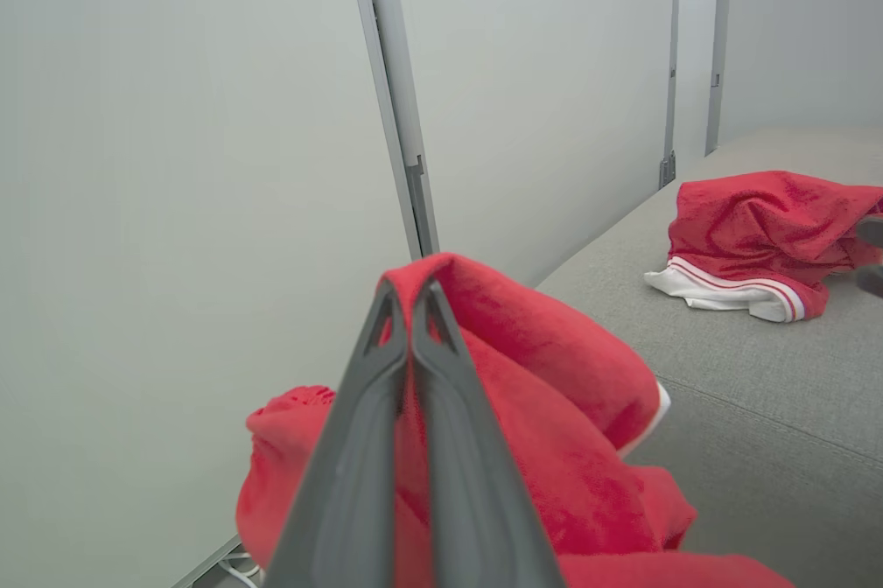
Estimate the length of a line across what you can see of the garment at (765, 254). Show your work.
Real size ≈ 15.3 cm
Edges: (755, 316), (779, 171)
Size in pixels = √((779 − 755)² + (316 − 171)²) = 147 px
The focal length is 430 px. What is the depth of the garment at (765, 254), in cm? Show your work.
Distance from the camera = focal length × real size / size in pixels = 430 × 15.3 / 147 = 44.8 cm
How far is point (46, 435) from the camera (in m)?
0.445
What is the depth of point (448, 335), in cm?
8.5
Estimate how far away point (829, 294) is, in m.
0.411
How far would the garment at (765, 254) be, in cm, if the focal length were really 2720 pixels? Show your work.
Distance from the camera = focal length × real size / size in pixels = 2720 × 15.3 / 147 = 283.1 cm
